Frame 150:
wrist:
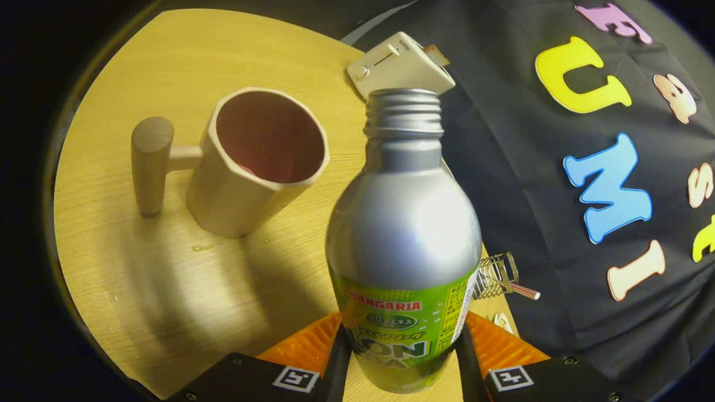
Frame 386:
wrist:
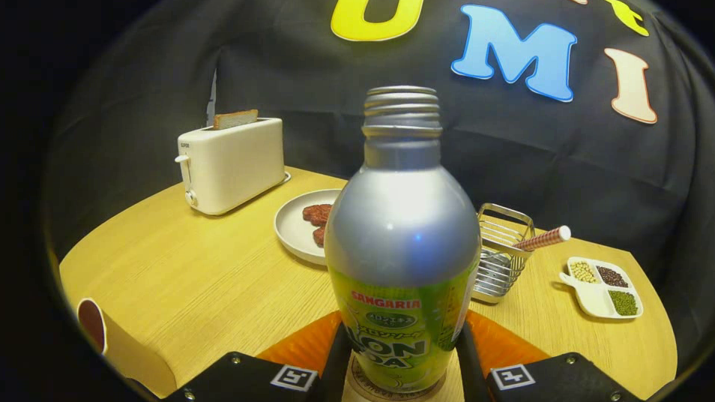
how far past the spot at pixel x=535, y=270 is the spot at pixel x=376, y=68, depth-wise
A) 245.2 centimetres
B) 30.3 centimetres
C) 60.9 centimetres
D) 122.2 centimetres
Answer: B) 30.3 centimetres
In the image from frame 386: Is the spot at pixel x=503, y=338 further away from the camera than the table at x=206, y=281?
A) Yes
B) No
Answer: B) No
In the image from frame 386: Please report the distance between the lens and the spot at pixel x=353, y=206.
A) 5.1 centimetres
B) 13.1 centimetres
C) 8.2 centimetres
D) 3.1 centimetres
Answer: C) 8.2 centimetres
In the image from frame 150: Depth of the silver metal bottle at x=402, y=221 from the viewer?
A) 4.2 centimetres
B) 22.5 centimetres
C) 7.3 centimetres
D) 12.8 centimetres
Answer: C) 7.3 centimetres
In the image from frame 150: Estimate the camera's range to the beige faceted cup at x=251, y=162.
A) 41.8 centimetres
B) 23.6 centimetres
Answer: B) 23.6 centimetres
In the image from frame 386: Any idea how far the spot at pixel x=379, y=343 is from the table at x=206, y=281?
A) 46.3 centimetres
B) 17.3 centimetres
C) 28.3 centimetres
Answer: C) 28.3 centimetres
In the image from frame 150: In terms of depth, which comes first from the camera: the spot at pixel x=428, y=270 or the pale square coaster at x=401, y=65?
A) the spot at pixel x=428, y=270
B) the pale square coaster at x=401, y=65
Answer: A) the spot at pixel x=428, y=270
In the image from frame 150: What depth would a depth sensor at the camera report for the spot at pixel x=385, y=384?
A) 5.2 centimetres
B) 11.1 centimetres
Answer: B) 11.1 centimetres
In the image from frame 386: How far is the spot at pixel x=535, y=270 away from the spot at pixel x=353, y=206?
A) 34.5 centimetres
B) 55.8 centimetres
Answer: A) 34.5 centimetres
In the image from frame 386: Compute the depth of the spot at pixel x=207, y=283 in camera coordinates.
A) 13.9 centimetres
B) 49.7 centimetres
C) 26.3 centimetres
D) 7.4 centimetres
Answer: C) 26.3 centimetres
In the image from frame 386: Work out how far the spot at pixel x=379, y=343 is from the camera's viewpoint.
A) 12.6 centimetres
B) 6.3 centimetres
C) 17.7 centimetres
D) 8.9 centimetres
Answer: D) 8.9 centimetres
